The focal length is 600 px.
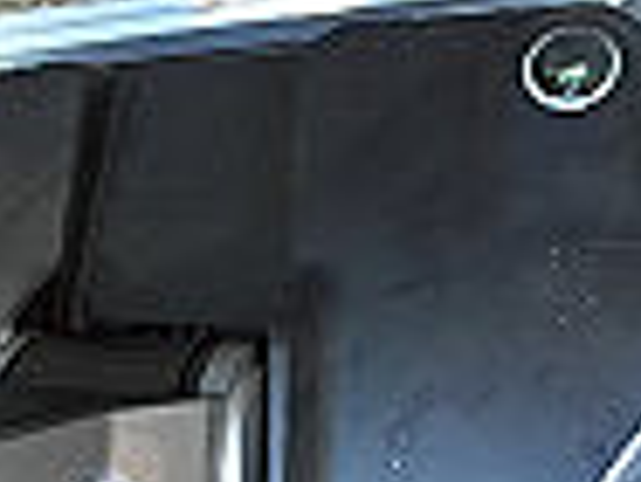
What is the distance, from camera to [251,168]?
48.2cm

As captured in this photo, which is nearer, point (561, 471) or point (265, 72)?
point (561, 471)

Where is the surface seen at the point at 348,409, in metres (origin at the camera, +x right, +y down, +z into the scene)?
(0.017, 0.108, 0.387)

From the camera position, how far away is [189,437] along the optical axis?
0.284 meters

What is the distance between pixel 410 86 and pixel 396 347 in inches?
7.14

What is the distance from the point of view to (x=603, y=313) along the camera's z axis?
0.381m

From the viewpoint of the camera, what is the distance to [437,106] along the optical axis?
1.413 feet

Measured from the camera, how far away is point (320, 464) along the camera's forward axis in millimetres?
379

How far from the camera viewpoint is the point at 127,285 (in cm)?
46.4

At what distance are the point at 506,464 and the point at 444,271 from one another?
0.121 m

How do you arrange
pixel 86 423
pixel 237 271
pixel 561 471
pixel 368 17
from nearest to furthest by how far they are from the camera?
pixel 86 423 → pixel 561 471 → pixel 237 271 → pixel 368 17

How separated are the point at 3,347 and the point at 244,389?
16.9 cm

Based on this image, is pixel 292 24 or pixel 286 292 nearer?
pixel 286 292

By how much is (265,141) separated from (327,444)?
9.47 inches

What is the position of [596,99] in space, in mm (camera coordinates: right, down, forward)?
(167, -86, 408)

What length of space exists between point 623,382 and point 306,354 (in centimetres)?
18.3

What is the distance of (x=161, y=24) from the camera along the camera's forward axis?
706mm

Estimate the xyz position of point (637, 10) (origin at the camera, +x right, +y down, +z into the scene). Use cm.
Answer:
(28.3, -20.8, 61.2)

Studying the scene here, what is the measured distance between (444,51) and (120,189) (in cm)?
27.2

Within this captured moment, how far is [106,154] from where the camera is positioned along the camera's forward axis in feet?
1.661

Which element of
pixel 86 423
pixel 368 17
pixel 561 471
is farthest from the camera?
pixel 368 17

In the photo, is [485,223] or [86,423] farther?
[485,223]

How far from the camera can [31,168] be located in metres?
0.481
